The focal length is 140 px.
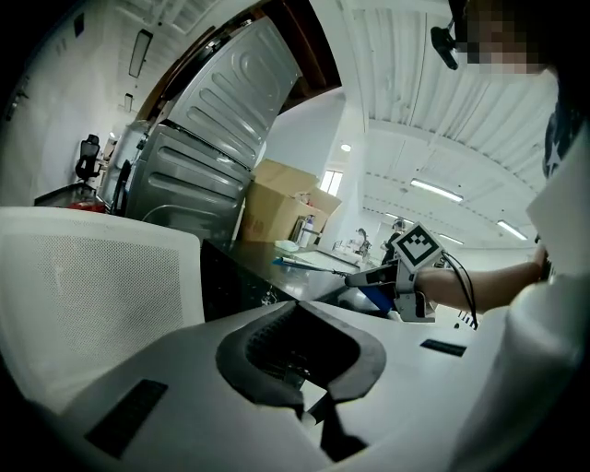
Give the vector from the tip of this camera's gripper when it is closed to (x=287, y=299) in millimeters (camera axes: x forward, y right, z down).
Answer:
(124, -22, 60)

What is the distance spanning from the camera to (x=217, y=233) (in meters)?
0.68

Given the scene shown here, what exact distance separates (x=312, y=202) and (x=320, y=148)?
72.3cm

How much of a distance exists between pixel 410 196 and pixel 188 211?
5308 millimetres

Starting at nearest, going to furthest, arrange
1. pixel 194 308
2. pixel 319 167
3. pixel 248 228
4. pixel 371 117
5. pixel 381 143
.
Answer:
pixel 194 308
pixel 248 228
pixel 319 167
pixel 371 117
pixel 381 143

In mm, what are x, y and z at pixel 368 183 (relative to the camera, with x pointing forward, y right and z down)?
(4163, 2423, -1705)

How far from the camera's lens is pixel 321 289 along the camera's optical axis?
30.6cm

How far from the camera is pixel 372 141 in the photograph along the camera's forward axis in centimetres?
227.4

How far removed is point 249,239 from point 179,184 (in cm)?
50.4

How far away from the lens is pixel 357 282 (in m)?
0.27

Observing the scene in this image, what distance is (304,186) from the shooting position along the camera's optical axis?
0.77 meters

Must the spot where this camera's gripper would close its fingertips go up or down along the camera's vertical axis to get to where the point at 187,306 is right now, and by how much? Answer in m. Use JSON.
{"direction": "down", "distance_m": 0.099}

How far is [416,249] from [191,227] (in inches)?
29.75

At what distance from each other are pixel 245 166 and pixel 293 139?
1.30 metres

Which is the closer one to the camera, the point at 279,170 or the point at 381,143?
the point at 279,170

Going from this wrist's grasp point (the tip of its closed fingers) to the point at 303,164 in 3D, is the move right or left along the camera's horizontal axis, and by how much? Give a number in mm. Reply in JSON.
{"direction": "right", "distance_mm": 93}

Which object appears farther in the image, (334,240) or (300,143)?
(334,240)

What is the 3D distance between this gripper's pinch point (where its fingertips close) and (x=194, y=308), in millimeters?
283

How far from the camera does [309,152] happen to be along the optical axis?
4.966ft

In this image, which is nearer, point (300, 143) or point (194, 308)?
point (194, 308)

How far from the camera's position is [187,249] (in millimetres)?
258

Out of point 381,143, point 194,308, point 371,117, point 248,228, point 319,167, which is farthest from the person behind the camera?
point 381,143

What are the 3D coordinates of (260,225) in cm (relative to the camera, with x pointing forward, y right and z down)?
(80.9, -20.6, -5.8)

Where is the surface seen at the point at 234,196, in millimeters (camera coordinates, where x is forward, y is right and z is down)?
(690, -320, -204)

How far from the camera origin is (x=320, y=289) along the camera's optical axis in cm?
29.8

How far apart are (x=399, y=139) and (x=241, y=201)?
2893 millimetres

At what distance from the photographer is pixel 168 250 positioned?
0.738 feet
